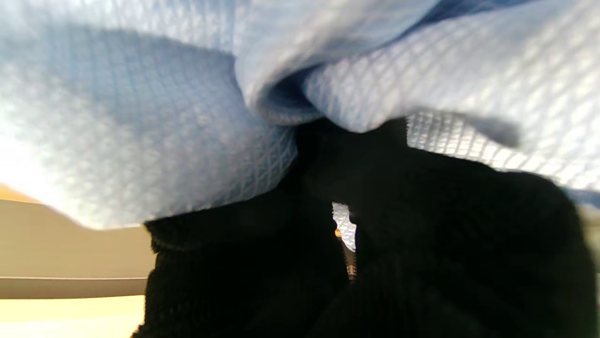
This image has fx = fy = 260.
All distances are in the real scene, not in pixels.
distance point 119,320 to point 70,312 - 3 inches
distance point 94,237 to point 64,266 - 2 inches
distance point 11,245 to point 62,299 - 4 inches
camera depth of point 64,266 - 16 inches
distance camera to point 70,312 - 15 inches
